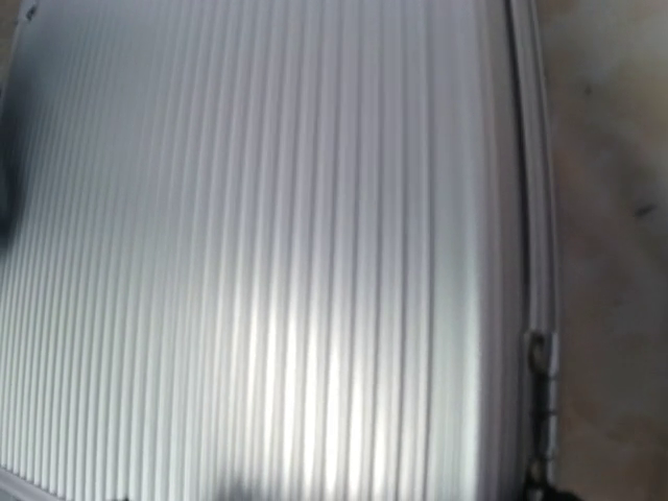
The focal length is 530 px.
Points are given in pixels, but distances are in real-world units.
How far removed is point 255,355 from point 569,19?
0.125 metres

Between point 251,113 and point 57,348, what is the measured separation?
0.093m

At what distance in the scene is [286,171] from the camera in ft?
0.343

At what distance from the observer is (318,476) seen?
3.53 inches

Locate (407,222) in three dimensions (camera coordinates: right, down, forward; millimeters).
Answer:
(13, -5, 90)

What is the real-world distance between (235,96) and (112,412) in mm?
83

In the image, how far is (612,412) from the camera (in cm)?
11.7

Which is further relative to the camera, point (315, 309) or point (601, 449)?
point (601, 449)

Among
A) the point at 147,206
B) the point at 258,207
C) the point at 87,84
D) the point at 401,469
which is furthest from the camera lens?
the point at 87,84

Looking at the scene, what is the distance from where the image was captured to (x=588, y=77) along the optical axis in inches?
5.22

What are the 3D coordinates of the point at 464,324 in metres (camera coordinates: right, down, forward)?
(0.022, 0.012, 0.083)

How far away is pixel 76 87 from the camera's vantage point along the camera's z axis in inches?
6.54

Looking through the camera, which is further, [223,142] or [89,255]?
[89,255]

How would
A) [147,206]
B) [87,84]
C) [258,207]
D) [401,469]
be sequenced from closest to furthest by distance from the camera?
[401,469], [258,207], [147,206], [87,84]

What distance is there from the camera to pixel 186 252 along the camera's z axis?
118 mm

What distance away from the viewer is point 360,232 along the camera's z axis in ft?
0.307

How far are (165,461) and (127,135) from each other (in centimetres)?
8.6

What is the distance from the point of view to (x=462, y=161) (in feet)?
0.288

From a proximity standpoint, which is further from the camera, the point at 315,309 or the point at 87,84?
the point at 87,84

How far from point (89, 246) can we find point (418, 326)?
0.334 feet

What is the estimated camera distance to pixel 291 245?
0.331ft

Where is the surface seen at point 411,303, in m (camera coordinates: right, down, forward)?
(0.014, 0.009, 0.087)

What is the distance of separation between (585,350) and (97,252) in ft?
0.430
